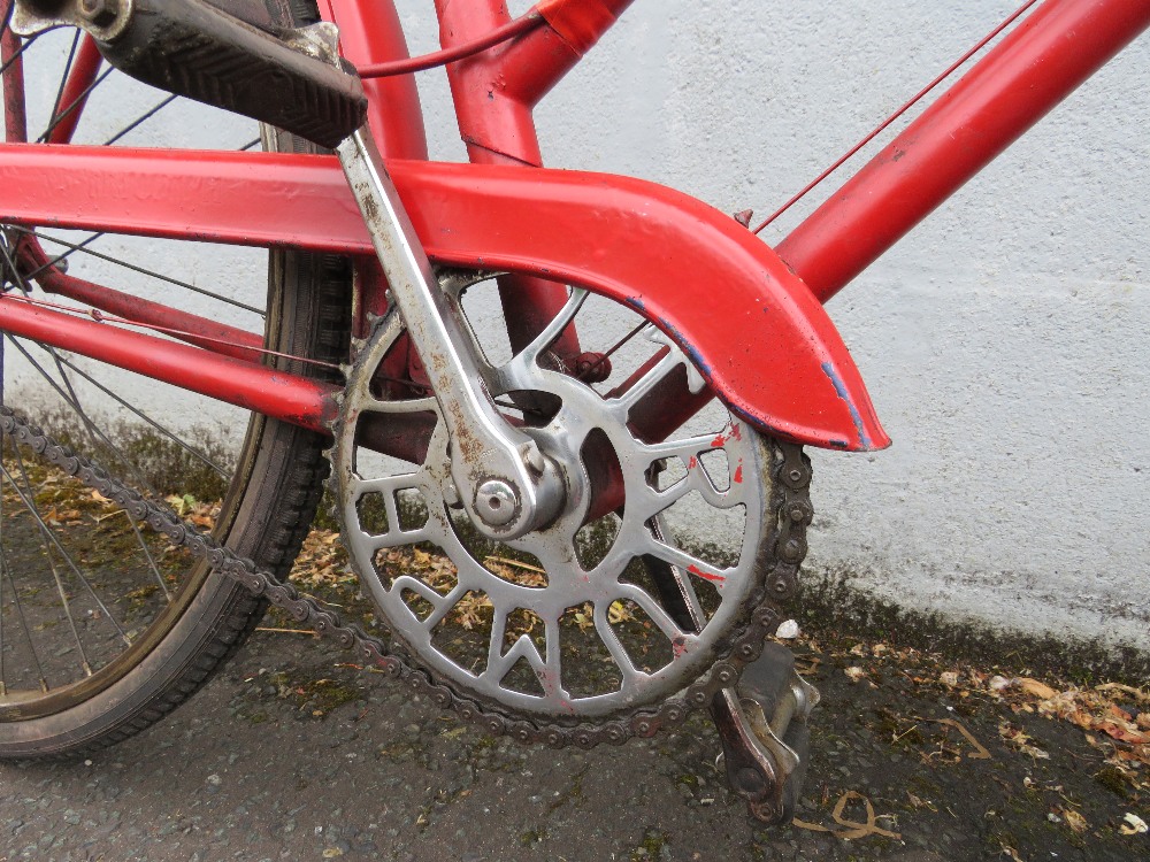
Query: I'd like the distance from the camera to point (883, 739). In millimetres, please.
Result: 605 millimetres
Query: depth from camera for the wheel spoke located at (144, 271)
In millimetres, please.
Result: 530 millimetres
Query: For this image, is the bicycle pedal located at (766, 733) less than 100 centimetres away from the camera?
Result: Yes
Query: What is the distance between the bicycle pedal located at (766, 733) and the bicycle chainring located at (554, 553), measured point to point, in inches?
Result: 5.6 inches
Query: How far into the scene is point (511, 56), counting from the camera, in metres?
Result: 0.471 metres
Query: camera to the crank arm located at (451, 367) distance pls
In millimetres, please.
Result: 427 millimetres
